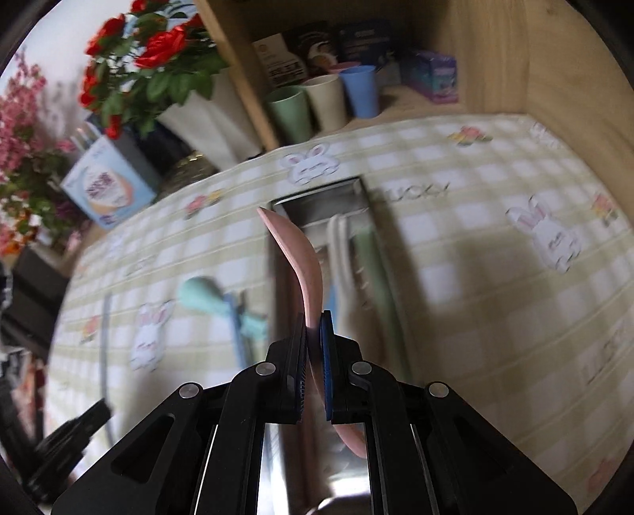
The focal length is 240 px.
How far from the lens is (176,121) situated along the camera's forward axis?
1.038ft

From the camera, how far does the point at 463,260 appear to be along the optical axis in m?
0.19

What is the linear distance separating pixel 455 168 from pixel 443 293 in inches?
6.92

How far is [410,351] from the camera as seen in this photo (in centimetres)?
16.1

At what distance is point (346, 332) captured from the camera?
16.7 centimetres

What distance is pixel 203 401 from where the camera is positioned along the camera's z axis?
0.06 meters

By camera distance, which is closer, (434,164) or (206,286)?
(206,286)

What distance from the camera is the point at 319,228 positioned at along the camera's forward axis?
0.25 meters

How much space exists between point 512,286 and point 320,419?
190mm

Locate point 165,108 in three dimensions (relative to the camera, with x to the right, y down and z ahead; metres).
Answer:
(-0.238, -0.250, 0.284)

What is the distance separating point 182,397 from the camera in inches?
2.38

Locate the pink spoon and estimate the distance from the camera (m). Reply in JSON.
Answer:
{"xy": [297, 254], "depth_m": 0.117}

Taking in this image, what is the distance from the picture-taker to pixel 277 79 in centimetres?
43.8

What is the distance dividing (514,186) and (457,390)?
0.796 feet

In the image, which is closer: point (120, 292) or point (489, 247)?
point (489, 247)

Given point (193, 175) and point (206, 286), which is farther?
point (193, 175)

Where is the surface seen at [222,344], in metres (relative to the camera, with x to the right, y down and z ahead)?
(-0.084, 0.076, 0.210)

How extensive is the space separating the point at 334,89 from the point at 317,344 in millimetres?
427
